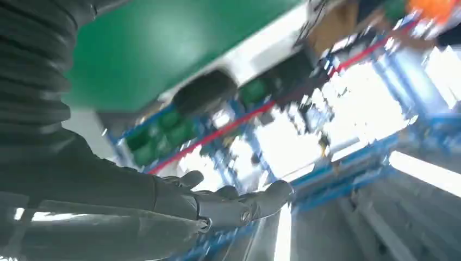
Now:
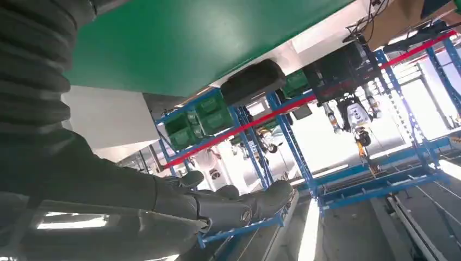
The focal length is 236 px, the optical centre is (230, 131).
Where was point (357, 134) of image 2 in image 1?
[319, 134]
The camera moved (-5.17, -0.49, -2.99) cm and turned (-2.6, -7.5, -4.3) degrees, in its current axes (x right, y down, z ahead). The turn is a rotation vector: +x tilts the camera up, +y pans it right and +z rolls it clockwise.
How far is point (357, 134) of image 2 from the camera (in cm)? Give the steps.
Match in image 1: (319, 134)
Lens distortion: small
Without the rotation = (319, 134) rotated by (2.6, 7.5, 4.3) degrees = (356, 131)
Disparity in y = 131 - 134 = -3 px, too small to triangulate
Depth ≈ 301.7 cm
